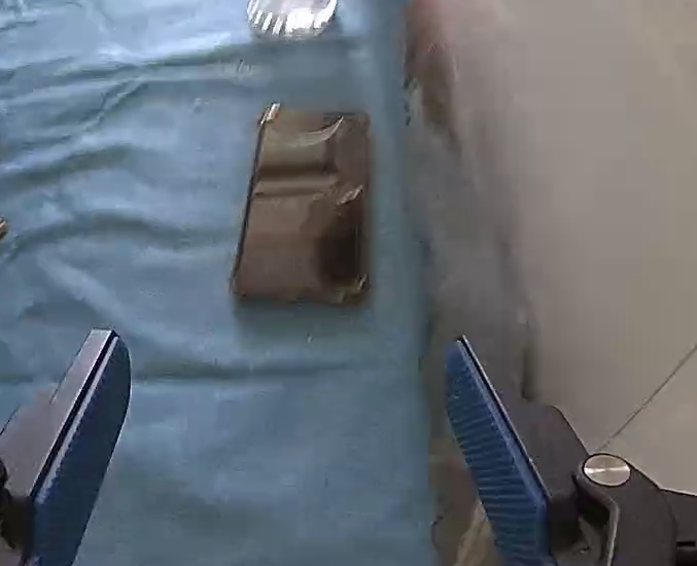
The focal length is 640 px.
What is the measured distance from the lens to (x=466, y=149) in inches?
28.79

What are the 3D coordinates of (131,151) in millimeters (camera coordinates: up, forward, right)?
(92, 428, -156)

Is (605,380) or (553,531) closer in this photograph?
(553,531)

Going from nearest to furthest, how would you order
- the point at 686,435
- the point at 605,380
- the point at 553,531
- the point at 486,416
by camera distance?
the point at 553,531 < the point at 486,416 < the point at 686,435 < the point at 605,380

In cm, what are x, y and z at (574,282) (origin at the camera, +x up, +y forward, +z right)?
(-0.4, 44.2, 16.5)

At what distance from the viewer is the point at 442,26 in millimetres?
796

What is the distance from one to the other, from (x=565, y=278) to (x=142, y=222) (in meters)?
0.305

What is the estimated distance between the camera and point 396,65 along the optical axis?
514 millimetres

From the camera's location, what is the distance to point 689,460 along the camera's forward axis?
28.5 centimetres

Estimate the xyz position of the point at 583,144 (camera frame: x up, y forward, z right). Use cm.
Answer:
(9.0, 40.9, 16.4)

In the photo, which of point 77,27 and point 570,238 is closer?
point 570,238

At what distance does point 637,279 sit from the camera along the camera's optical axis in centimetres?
34.5

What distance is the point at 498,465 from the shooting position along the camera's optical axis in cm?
9.5

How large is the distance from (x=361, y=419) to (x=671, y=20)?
10.30 inches

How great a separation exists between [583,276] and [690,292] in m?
0.137

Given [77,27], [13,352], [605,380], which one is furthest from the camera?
[77,27]

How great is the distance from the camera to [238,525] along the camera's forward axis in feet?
0.935

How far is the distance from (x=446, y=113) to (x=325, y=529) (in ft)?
2.138

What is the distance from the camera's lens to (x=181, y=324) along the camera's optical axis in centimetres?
35.1

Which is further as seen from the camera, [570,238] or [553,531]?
[570,238]

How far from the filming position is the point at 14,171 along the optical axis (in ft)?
1.354

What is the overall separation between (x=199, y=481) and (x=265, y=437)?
0.131 feet

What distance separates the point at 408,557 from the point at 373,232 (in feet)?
0.640
